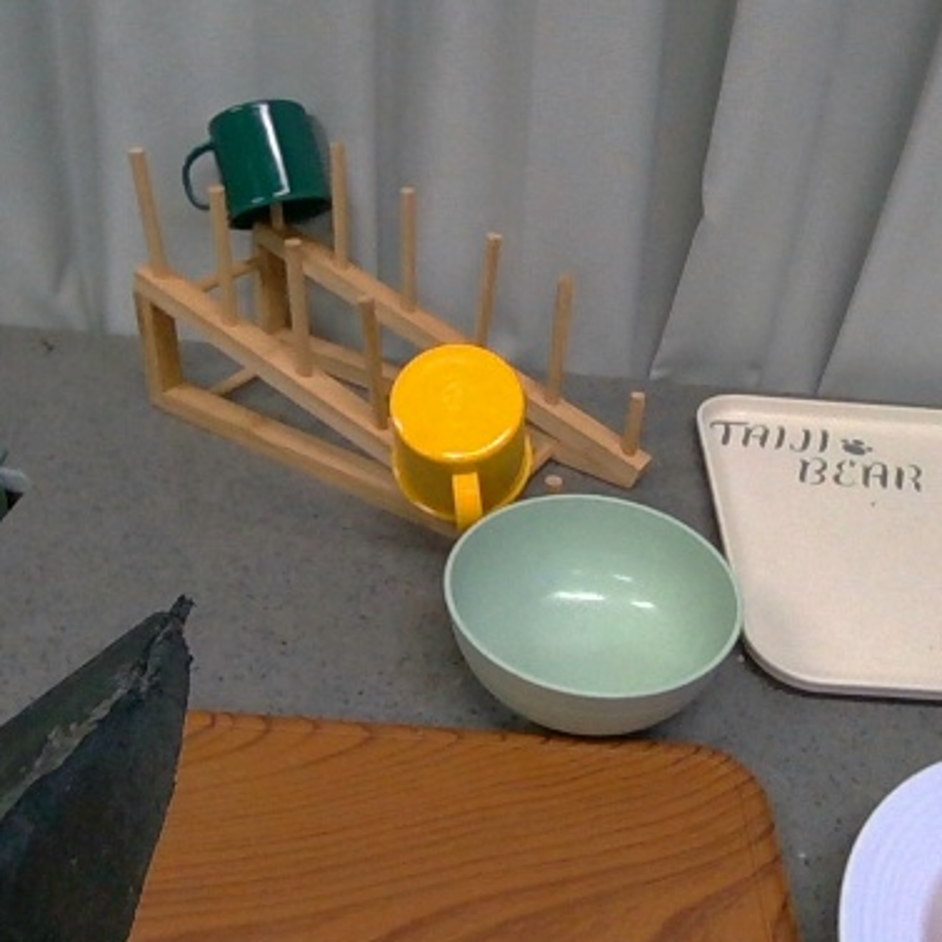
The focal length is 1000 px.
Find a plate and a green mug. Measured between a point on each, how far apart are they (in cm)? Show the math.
Plate: at (938, 865), depth ≈ 38.6 cm
Green mug: at (261, 141), depth ≈ 65.4 cm
Gap across the image ≈ 49.5 cm
Depth gap = 65.4 − 38.6 = 26.8 cm
Distance = √(gap across the image² + depth gap²) = √(49.5² + 26.8²) = 56.3 cm
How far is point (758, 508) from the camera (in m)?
0.622
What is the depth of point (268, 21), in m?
0.647
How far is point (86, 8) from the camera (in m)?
0.648
